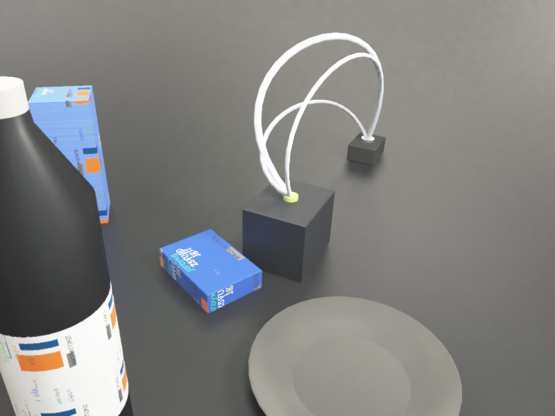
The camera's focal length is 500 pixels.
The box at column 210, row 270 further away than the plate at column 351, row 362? Yep
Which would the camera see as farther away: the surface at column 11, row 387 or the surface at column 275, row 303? The surface at column 275, row 303
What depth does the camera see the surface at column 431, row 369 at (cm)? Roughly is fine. 50 cm
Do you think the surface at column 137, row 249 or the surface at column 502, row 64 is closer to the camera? The surface at column 137, row 249
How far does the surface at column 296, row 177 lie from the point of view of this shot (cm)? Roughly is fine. 88 cm
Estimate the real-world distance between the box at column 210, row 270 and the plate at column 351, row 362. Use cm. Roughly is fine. 20 cm
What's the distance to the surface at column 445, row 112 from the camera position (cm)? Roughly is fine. 122 cm
